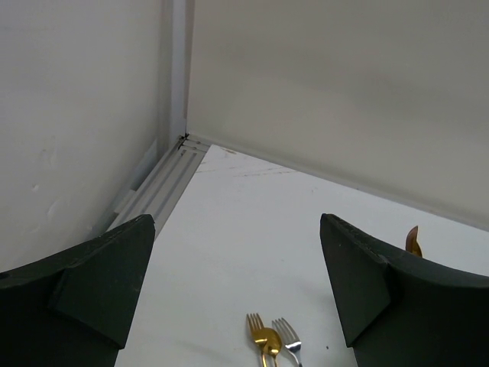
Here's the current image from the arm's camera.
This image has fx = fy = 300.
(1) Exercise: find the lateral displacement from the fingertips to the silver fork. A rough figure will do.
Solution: 3 inches to the right.
